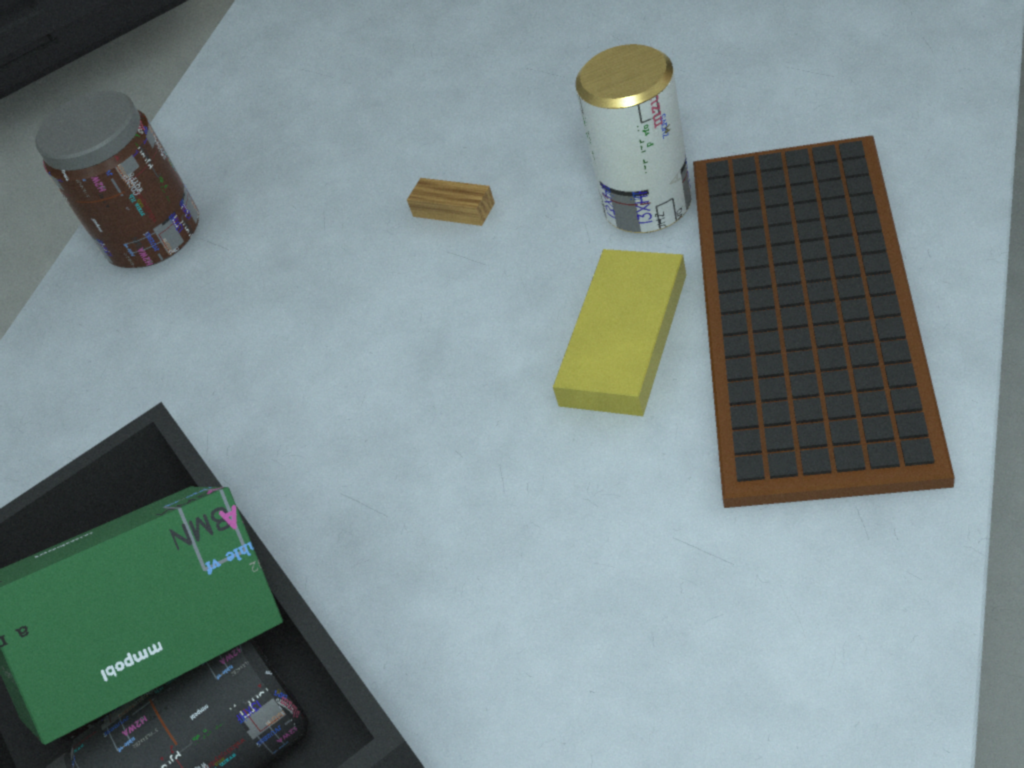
the box @ (621, 332) depth estimate ... 78.9cm
the block @ (451, 201) measured length ... 6.5cm
the can @ (635, 137) max extent ... 13.2cm
Euclidean the can @ (635, 137)–the box @ (621, 332) ... 13.2cm
grip width for the block @ (451, 201) ... 3.0cm
camera range to the can @ (635, 137) ... 80.2cm
the can @ (635, 137)_width ... 6.5cm
